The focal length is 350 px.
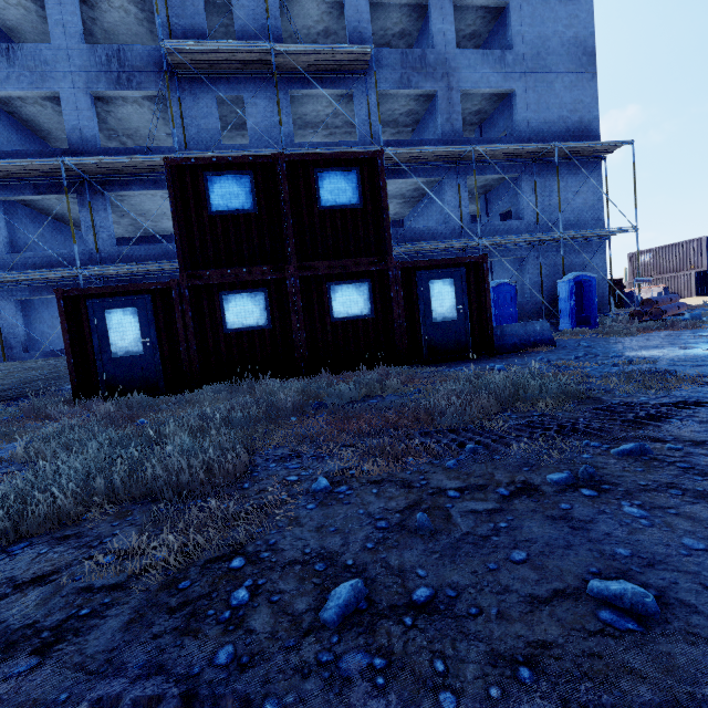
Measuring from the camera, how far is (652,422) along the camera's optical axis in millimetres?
3182

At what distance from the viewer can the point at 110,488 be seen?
286 centimetres

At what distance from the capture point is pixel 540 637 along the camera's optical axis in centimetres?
125

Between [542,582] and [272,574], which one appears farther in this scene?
[272,574]

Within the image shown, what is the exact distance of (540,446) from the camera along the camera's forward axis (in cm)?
285

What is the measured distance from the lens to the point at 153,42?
57.8 ft

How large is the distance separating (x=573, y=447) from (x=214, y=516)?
2717 millimetres

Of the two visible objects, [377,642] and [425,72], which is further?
[425,72]

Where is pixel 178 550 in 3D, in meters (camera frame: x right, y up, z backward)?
(-0.98, -1.10, -1.98)

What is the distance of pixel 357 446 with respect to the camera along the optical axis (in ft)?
11.2

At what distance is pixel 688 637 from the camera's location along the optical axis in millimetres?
1194

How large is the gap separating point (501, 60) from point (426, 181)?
6.28 meters

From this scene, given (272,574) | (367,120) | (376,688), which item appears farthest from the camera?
(367,120)

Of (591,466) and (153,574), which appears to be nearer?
(153,574)

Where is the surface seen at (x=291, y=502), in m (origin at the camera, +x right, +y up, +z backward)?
(-0.43, -1.03, -2.45)

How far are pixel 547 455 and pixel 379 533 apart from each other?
160 centimetres

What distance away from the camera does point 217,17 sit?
654 inches

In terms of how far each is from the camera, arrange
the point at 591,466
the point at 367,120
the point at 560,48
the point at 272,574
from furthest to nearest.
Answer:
the point at 560,48
the point at 367,120
the point at 591,466
the point at 272,574

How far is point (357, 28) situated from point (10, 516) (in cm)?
2081

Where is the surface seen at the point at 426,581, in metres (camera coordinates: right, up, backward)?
(0.32, -1.01, -1.58)

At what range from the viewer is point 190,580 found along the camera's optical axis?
5.76 feet

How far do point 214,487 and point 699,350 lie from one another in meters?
9.02

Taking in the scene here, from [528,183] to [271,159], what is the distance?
1479 cm
